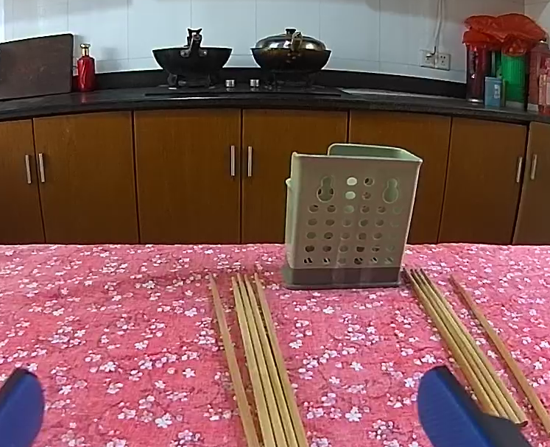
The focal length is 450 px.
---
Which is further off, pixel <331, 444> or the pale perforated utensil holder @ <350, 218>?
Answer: the pale perforated utensil holder @ <350, 218>
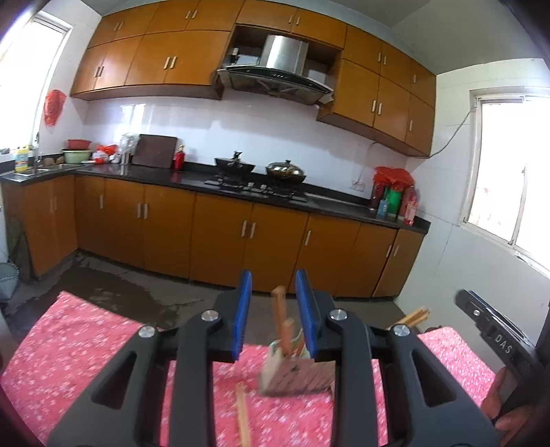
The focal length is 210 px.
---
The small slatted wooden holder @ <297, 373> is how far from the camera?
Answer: 25 cm
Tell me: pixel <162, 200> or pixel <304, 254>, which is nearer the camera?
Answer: pixel <162, 200>
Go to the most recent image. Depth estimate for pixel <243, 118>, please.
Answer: 168 cm
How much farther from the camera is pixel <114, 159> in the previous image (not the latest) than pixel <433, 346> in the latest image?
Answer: 109 cm
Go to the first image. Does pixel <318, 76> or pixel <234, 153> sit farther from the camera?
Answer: pixel <318, 76>
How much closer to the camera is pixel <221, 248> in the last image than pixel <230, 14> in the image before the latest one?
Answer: 52 cm
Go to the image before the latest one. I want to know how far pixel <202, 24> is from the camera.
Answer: 193 cm
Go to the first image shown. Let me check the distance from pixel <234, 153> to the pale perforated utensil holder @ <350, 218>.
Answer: 116 cm
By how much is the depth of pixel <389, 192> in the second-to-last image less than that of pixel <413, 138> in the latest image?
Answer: 105 cm
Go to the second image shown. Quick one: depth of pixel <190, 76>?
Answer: 120 cm
